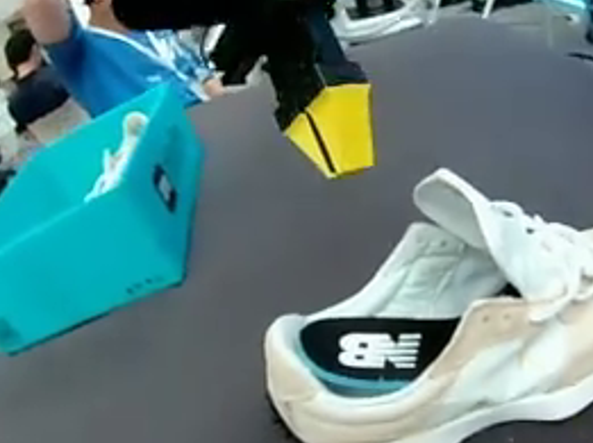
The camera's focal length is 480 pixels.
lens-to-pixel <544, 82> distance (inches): 24.8
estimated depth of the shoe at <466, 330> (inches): 8.7
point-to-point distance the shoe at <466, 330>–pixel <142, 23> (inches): 8.9
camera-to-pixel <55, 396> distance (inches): 18.1
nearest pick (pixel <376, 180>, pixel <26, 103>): pixel <376, 180>
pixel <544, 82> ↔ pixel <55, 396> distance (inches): 30.1
